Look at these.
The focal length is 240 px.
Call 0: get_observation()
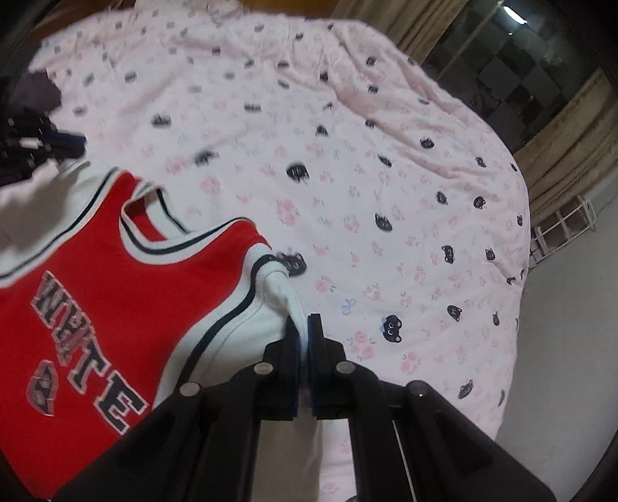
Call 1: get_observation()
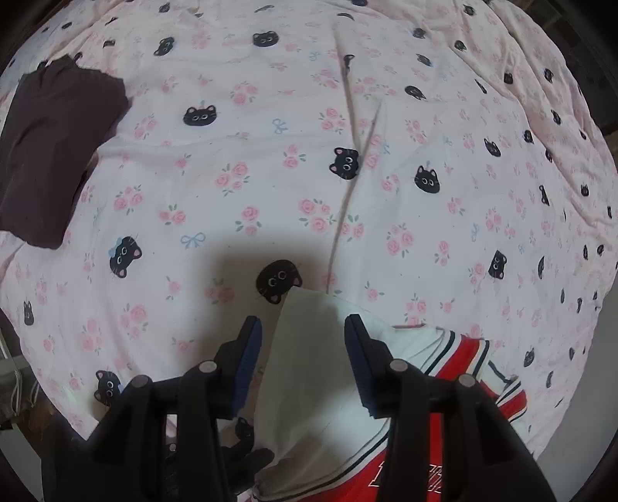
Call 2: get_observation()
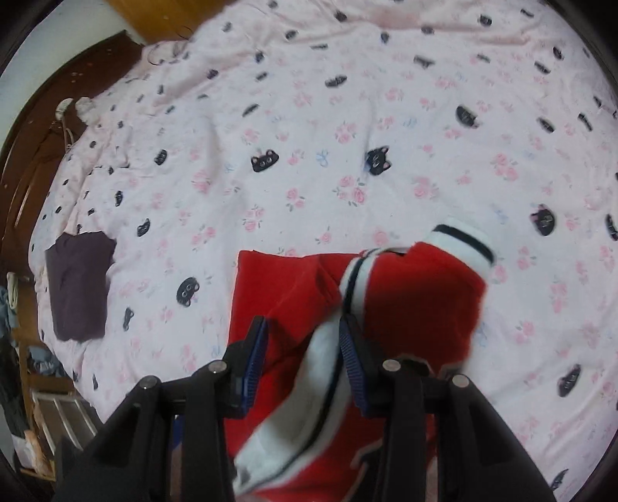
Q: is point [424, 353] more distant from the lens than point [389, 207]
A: No
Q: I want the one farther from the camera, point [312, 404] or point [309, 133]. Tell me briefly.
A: That would be point [309, 133].
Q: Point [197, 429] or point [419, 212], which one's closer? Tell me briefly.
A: Point [197, 429], by the look of it.
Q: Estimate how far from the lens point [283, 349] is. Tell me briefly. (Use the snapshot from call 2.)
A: Maybe 13.2 centimetres.
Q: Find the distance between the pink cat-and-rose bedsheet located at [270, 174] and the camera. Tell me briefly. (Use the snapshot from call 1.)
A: Looks like 18.0 centimetres.
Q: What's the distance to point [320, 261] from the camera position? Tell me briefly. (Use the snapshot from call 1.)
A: I'd estimate 17.7 centimetres.
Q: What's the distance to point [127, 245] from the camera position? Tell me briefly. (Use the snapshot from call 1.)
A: Point [127, 245] sits about 15.3 centimetres away.
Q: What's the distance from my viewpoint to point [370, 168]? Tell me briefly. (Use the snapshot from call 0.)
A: Looks like 36.4 centimetres.
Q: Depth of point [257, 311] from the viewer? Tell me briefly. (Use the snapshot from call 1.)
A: Around 16.6 centimetres.
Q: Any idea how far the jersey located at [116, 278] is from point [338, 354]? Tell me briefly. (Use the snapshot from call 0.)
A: It's about 18.7 centimetres.
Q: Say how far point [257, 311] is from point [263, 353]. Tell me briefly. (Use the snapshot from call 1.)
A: I'd say 3.2 centimetres.
